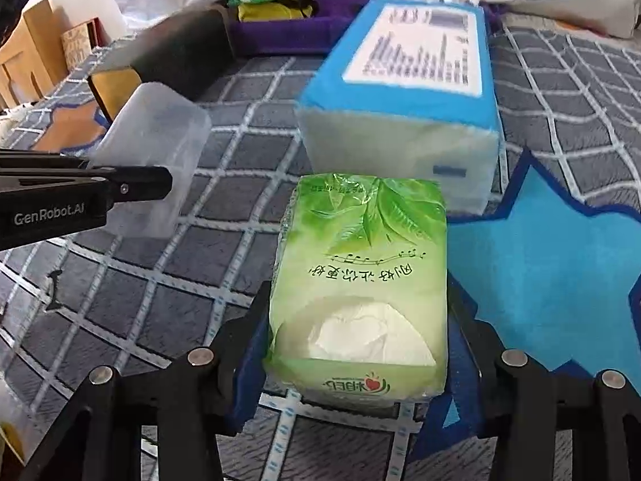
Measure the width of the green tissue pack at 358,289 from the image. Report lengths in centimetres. approximately 5.3 cm
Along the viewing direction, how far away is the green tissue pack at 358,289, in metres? approximately 0.102 m
